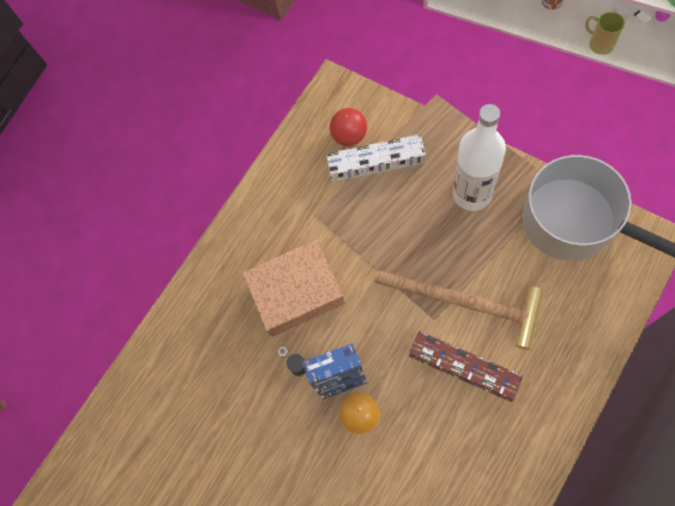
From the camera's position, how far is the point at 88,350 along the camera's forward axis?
6.856 feet

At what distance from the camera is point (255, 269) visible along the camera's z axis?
4.236ft

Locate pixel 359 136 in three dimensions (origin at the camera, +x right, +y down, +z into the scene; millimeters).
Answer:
(42, -229, 1370)

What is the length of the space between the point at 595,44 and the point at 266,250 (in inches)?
56.14

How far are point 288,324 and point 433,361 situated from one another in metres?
0.267

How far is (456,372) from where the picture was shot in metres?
1.216

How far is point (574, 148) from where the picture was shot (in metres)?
2.155

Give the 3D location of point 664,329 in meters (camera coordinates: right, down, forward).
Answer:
(0.734, 0.171, 1.602)

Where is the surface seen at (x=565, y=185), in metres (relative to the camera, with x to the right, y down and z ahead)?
(0.431, -0.128, 1.340)

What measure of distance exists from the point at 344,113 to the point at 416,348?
0.476 meters

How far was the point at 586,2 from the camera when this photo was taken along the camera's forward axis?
2.304m

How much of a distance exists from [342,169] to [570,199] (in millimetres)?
433

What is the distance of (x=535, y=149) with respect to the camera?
216.6 cm

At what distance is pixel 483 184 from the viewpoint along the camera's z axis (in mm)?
1230

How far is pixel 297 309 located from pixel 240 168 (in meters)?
1.080

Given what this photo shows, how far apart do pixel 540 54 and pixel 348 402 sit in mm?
1537

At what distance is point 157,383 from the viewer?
4.250 ft

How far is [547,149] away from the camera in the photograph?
2163 mm
